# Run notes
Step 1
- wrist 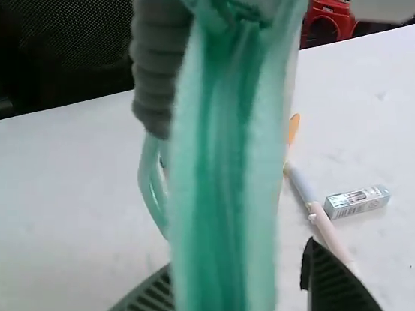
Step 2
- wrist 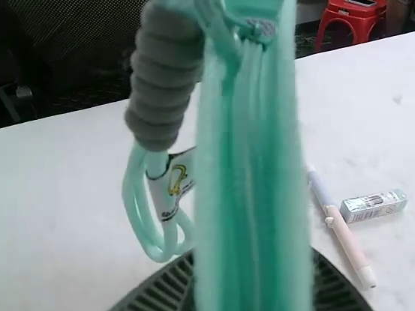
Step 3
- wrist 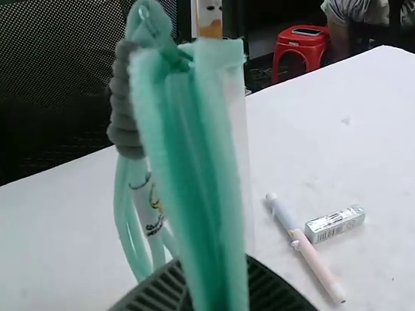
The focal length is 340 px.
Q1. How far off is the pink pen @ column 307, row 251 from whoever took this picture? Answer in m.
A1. From the viewpoint of this photo, the pink pen @ column 307, row 251 is 0.307 m away.

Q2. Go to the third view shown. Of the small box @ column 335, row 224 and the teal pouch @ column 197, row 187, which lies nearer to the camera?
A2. Between the small box @ column 335, row 224 and the teal pouch @ column 197, row 187, the one more in the foreground is the teal pouch.

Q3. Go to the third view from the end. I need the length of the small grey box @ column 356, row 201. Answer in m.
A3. Tip to tip, the small grey box @ column 356, row 201 measures about 0.061 m.

